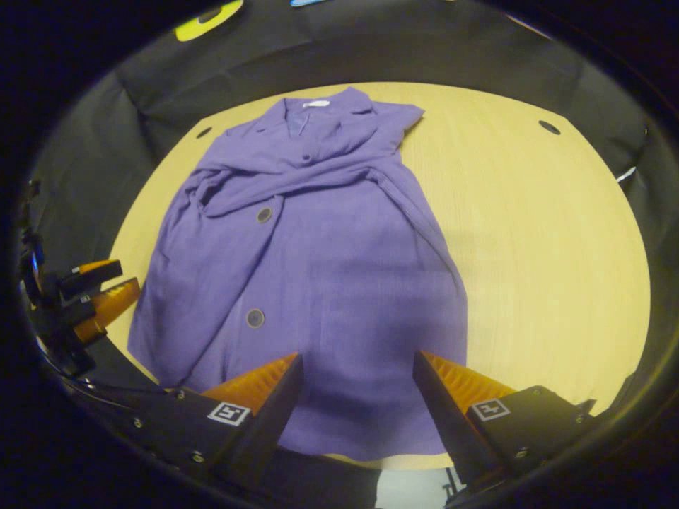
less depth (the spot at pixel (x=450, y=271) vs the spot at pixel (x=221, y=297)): The spot at pixel (x=450, y=271)
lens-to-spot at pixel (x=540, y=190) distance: 196 millimetres
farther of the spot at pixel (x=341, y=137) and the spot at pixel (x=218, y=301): The spot at pixel (x=341, y=137)
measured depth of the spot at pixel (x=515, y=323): 147 millimetres
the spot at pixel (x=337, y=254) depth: 203 millimetres
